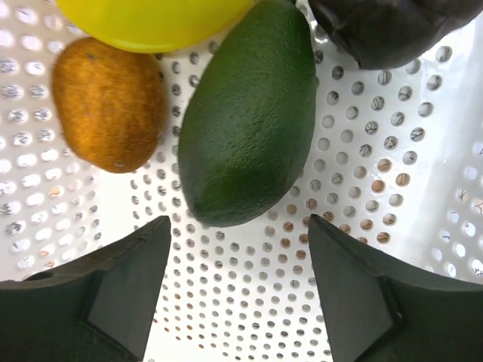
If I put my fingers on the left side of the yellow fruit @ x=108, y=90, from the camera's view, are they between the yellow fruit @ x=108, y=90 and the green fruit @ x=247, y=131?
No.

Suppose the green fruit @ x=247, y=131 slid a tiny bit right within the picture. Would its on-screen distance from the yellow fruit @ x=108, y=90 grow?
Yes.

